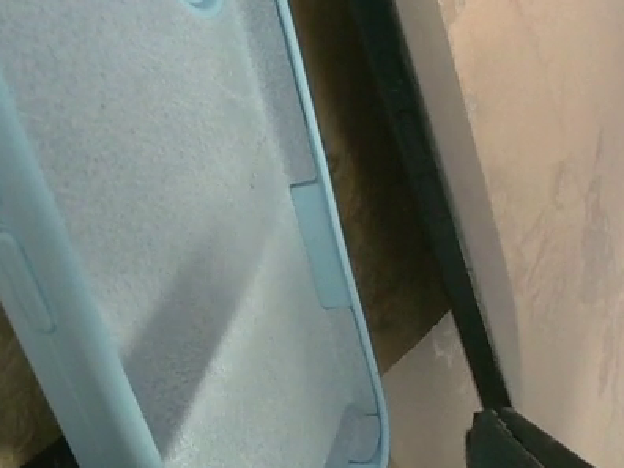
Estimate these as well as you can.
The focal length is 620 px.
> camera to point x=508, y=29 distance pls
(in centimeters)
25.2cm
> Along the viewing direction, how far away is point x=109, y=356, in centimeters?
6.4cm
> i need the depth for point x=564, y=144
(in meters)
0.328m
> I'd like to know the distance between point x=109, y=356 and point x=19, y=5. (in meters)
0.046m
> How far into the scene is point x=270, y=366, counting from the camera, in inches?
4.6in
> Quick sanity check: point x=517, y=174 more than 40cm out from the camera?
no
